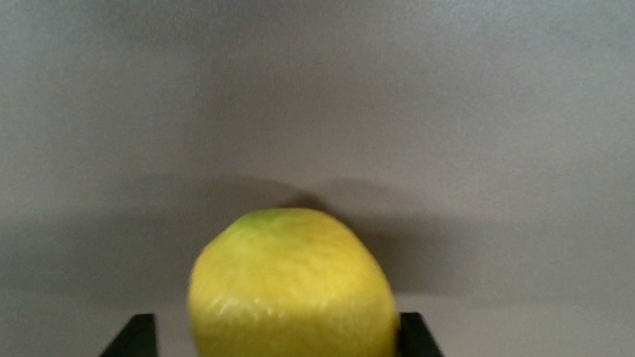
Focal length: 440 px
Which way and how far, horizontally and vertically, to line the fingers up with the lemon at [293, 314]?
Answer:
About 7 mm right and 22 mm up.
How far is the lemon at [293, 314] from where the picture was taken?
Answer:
The depth is 121 mm.
